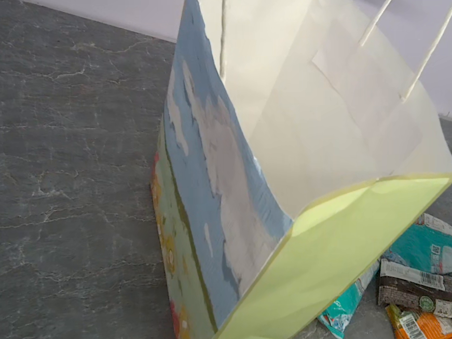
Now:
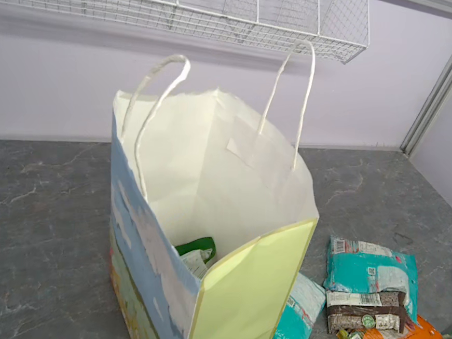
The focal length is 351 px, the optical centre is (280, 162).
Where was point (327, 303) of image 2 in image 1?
[381, 272]
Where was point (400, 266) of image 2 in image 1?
out of view
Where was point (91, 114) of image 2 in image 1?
[151, 4]
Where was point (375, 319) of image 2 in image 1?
[435, 303]
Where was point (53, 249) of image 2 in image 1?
[95, 139]
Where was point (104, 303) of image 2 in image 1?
[142, 210]
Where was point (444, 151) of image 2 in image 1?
out of view
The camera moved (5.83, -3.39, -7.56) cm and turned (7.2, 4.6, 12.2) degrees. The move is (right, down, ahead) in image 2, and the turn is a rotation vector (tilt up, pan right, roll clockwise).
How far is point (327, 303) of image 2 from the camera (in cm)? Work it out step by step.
Same point in image 1: (381, 272)
Lens distortion: small, but non-square pixels can throw off triangulation
Estimated depth ≈ 53.4 cm
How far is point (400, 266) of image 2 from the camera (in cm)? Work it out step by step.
Same point in image 1: out of view, so can't triangulate
Estimated depth ≈ 59.2 cm
